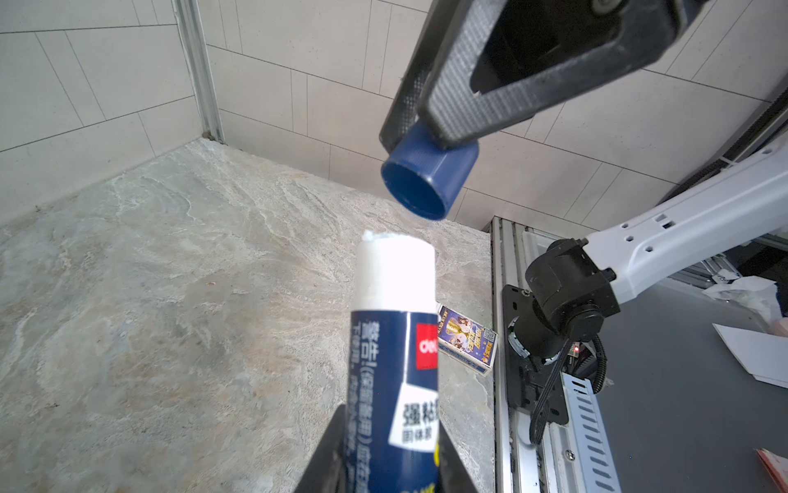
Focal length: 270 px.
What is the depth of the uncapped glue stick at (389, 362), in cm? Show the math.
Physical size ≈ 2.3 cm
Edge pixels: (349, 362), (437, 363)
Size in the image = √((437 − 349)² + (363 − 362)²) = 88 px
Depth = focal length × physical size ÷ size in the image = 270 × 2.3 ÷ 88 = 7.1 cm
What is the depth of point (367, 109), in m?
0.59
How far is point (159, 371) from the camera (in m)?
0.30
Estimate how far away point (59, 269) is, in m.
0.36
